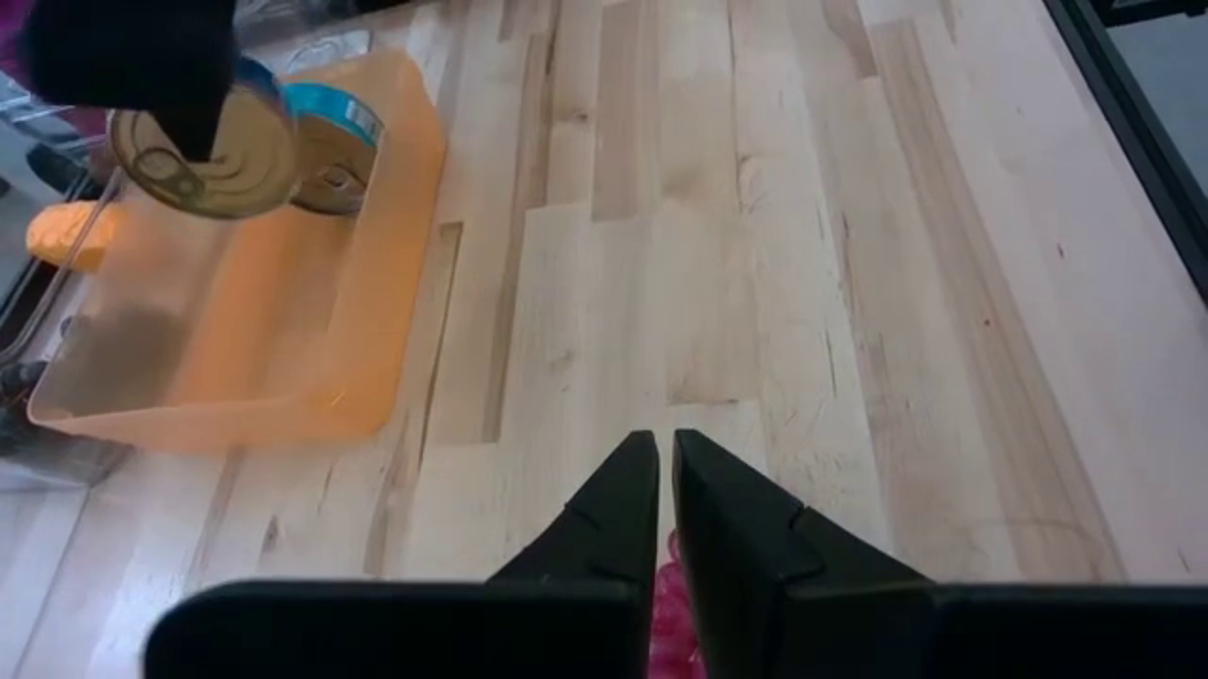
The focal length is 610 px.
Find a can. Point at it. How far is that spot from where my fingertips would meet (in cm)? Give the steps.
Where the fingertips would meet: pixel (666, 452), depth ~ 11.0 cm
Can: pixel (342, 129), depth ~ 36.7 cm
Forward = object depth - fingertip depth = 36.7 - 11.0 = 25.7 cm
Right of the fingertips ~ -17.1 cm
Down from the fingertips ~ -15.0 cm
Total distance = sqrt(forward**2 + right**2 + down**2) = sqrt(25.7**2 + (-17.1)**2 + (-15.0)**2) = 34.3 cm
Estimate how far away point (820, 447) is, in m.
0.269
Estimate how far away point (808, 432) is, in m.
0.273
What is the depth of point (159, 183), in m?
0.321
